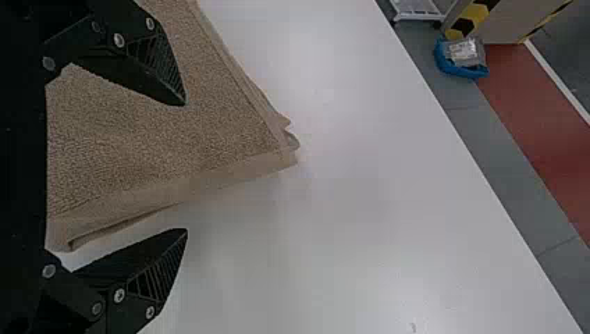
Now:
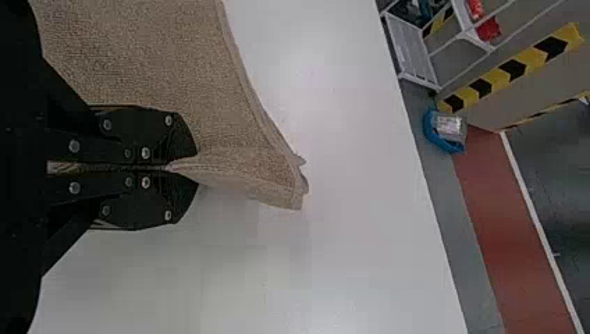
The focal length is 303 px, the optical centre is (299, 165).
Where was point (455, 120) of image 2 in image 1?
[469, 43]
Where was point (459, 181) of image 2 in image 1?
[491, 104]
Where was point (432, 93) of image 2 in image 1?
[436, 25]
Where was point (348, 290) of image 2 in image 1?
[373, 199]
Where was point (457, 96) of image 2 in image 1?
[464, 18]
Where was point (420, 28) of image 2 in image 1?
out of view
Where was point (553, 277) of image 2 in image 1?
out of view
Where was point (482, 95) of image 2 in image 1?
[490, 7]
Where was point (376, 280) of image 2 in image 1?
[400, 186]
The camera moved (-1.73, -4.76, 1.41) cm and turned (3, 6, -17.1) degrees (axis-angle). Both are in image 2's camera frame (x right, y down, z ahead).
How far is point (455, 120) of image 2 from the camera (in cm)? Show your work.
Same point in image 1: (469, 43)
Lens distortion: small
Without the rotation = (469, 43) rotated by (-3, -6, 17.1) degrees = (451, 114)
Parallax in y = 114 - 120 = -6 px, too small to triangulate
Estimated depth ≈ 190.7 cm
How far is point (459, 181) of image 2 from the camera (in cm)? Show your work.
Same point in image 1: (491, 104)
Lens distortion: small
Without the rotation = (491, 104) rotated by (-3, -6, 17.1) degrees = (455, 174)
Parallax in y = 174 - 181 = -7 px, too small to triangulate
Estimated depth ≈ 196.6 cm
